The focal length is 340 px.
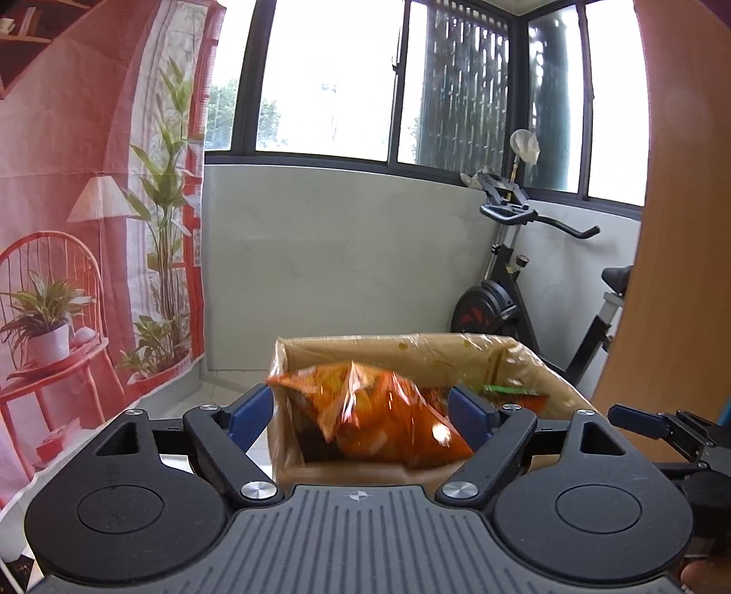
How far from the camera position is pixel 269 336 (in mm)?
1432

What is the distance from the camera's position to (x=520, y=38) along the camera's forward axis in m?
1.34

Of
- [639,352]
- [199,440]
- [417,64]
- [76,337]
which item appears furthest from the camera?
[417,64]

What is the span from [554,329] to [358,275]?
88.2 centimetres

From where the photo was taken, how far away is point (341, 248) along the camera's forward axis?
142.2 cm

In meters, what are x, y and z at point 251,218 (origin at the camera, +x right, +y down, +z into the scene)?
(-0.440, -0.356, 1.261)

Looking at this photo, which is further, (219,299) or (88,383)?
(219,299)

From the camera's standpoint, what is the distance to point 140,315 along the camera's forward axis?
2.785 feet

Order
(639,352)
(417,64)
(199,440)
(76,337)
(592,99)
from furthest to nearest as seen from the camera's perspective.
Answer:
1. (417,64)
2. (592,99)
3. (76,337)
4. (639,352)
5. (199,440)

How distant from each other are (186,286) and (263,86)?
3.129ft

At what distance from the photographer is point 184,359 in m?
1.07

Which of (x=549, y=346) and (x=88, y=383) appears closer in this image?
(x=88, y=383)

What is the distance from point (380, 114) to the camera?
1.45 metres

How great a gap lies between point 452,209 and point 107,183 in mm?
1391

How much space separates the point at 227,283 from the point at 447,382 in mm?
1158

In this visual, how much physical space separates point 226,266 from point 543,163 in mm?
1582

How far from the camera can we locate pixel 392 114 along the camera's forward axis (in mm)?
1447

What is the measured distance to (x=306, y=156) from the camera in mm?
1352

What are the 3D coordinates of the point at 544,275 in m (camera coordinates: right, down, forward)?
(0.790, -0.142, 1.312)

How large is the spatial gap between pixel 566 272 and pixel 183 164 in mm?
1456

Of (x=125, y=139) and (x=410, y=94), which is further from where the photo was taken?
(x=410, y=94)

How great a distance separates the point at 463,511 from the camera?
52 mm

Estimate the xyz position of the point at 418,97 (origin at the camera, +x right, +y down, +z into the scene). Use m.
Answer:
(0.281, -1.061, 1.450)
